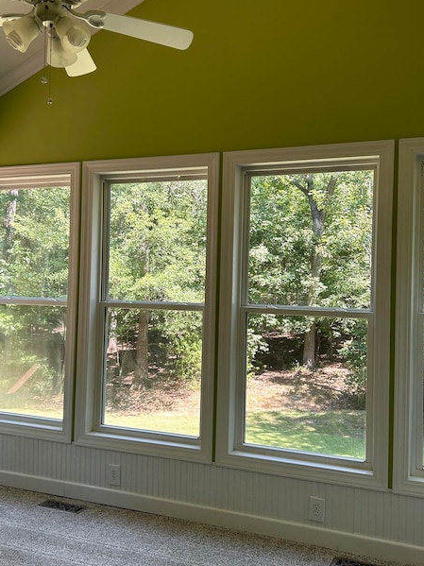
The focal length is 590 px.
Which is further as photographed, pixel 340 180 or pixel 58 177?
pixel 58 177

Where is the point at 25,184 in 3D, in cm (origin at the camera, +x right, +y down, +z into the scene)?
(-133, -71, 425)

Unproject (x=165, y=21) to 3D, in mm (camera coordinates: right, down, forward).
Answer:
(-292, -1652, 3689)

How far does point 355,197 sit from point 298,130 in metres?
0.50

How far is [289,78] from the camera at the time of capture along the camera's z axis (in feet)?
10.9

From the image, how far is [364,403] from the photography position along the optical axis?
3.27 m

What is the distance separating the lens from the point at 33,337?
167 inches

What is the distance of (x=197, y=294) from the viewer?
3697 mm

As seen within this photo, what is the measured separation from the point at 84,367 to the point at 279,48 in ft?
7.68

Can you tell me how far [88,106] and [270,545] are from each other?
2.93 m

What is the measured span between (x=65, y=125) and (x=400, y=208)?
7.54 ft

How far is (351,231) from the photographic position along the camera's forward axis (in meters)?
3.30

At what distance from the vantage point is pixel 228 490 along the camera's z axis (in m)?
3.51

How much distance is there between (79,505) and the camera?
381cm

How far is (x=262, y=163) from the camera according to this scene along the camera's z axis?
11.2 feet

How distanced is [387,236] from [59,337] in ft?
7.69

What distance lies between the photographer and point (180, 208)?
3741mm

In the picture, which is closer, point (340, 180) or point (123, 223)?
point (340, 180)

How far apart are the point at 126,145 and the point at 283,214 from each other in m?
1.14

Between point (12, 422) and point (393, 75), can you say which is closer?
point (393, 75)

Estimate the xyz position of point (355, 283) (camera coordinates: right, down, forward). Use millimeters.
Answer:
(810, -1, 3291)
